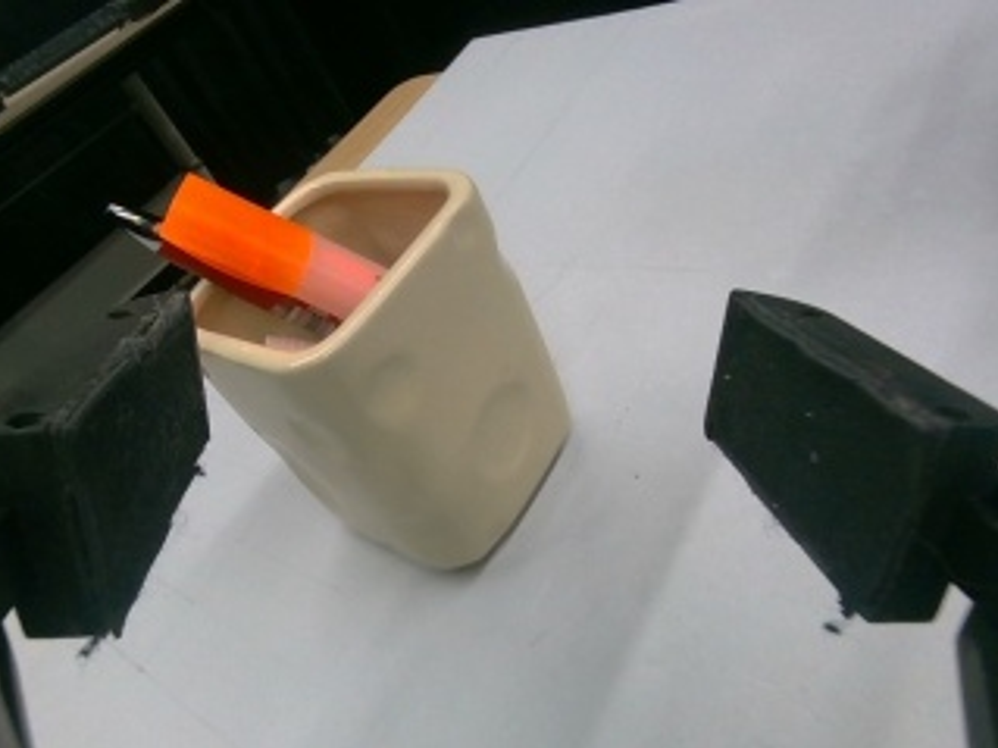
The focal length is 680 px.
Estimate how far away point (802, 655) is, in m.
0.172
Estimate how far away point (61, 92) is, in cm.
101.6
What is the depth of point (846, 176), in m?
0.284
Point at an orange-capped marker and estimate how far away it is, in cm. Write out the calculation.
Location: (239, 239)
Endpoints: (254, 283), (284, 220)
Apparent span = √((284 − 254)² + (283 − 220)²) = 70 px
Physical span ≈ 2.0 cm
Depth = focal length × physical span ÷ apparent span = 680 × 2.0 ÷ 70 = 19.4 cm
